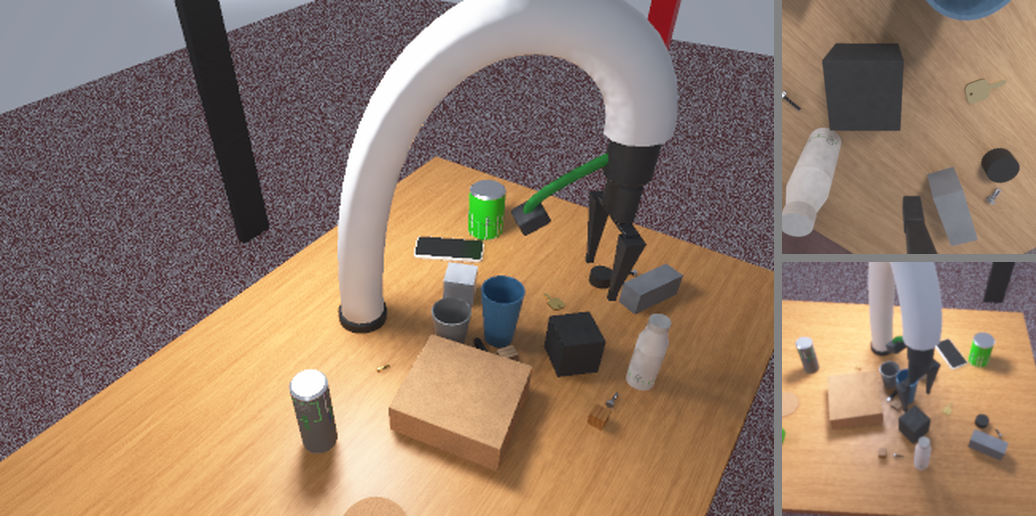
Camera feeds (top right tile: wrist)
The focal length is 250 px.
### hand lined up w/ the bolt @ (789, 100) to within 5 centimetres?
No

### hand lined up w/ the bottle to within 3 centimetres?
No

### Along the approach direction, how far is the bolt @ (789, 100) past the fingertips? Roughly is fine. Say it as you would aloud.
Eighteen centimetres

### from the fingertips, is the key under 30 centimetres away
Yes

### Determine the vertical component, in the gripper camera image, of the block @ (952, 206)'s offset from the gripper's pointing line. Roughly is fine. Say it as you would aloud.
Down by fifteen centimetres

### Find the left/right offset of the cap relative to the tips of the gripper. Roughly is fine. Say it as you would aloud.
Right by eighteen centimetres

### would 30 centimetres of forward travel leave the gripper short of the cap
No

